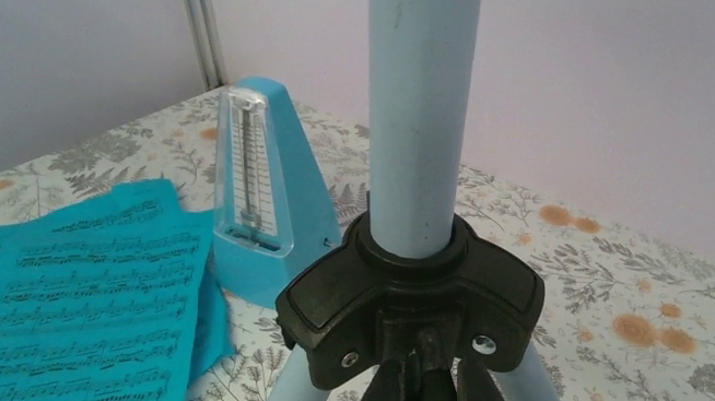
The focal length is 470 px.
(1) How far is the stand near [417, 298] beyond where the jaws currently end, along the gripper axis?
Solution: 16 millimetres
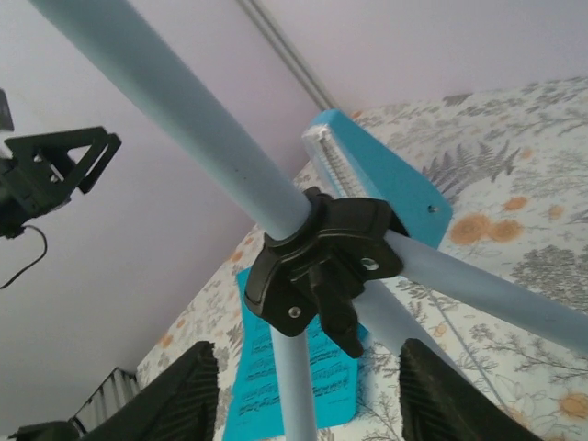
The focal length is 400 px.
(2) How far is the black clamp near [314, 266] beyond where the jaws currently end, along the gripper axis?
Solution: 37 millimetres
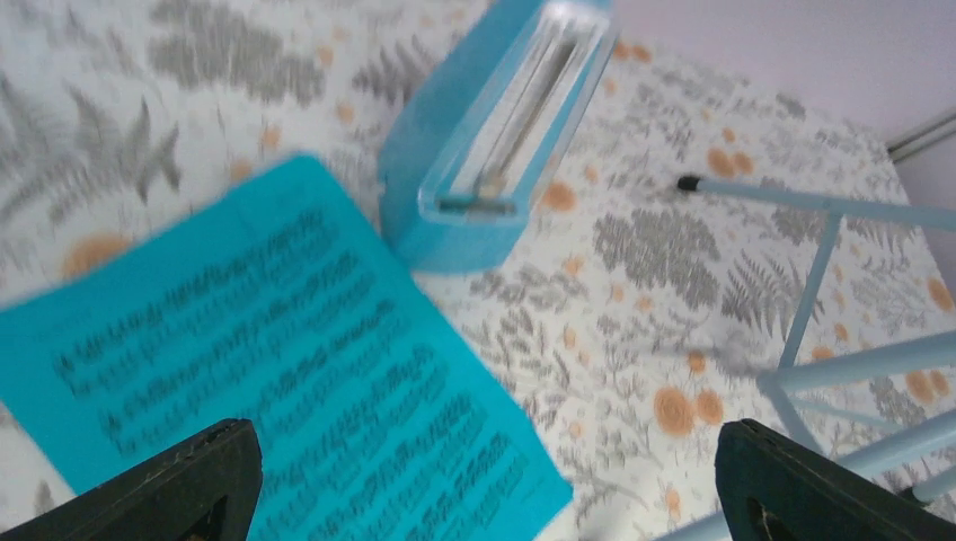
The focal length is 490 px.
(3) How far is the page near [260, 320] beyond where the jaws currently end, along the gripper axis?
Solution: 181 millimetres
